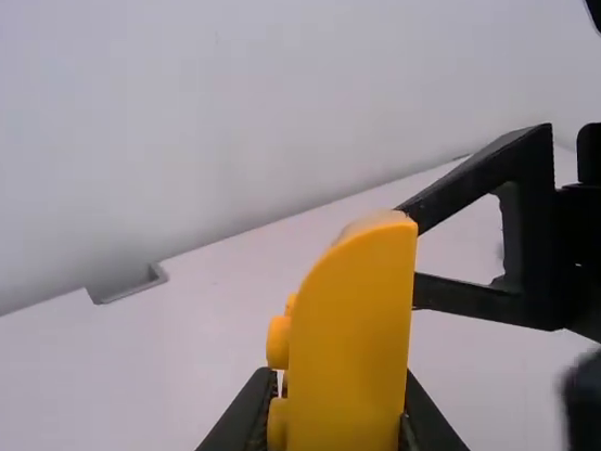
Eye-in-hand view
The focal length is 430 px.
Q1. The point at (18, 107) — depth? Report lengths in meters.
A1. 0.314 m.

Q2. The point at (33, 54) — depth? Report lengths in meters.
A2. 0.303 m.

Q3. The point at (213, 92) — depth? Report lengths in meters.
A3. 0.396 m.

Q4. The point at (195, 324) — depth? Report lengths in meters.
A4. 0.363 m.

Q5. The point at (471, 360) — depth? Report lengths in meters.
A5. 0.349 m.

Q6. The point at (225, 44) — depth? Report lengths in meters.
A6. 0.381 m.

